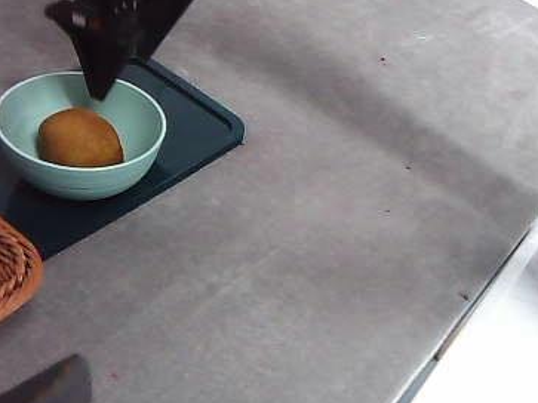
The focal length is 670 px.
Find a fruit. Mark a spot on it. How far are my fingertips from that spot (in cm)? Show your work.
Where the fingertips would meet: at (346, 369), depth ~ 12.3 cm
Fruit: at (80, 138), depth ~ 51.1 cm
Forward = object depth - fingertip depth = 51.1 - 12.3 = 38.8 cm
Right of the fingertips ~ -19.8 cm
Down from the fingertips ~ -8.3 cm
Distance = sqrt(forward**2 + right**2 + down**2) = sqrt(38.8**2 + (-19.8)**2 + (-8.3)**2) = 44.3 cm
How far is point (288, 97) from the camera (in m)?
0.705
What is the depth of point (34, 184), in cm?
50.1
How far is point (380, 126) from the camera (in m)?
0.708
